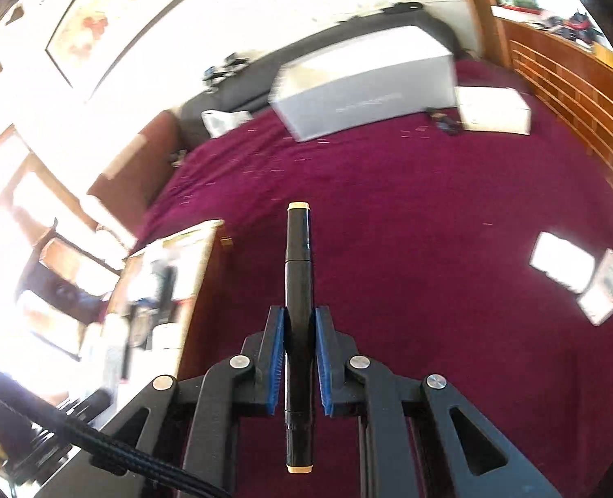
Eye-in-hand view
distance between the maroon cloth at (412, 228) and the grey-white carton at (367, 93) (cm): 23
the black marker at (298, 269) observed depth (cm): 12
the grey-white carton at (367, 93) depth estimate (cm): 31
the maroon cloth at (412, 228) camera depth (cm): 23
